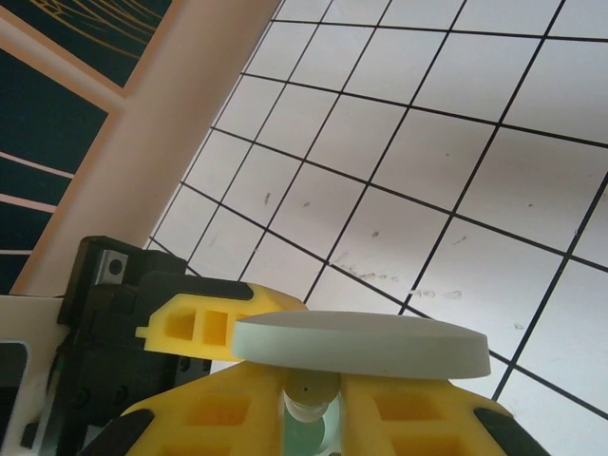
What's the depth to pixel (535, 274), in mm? 312 millimeters
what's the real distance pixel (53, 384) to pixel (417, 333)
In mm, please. 124 millimeters
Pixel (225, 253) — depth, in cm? 50.1 centimeters
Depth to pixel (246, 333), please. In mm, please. 79 millimeters
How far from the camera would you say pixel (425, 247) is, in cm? 36.7 centimeters
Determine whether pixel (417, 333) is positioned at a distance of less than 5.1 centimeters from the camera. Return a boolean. False
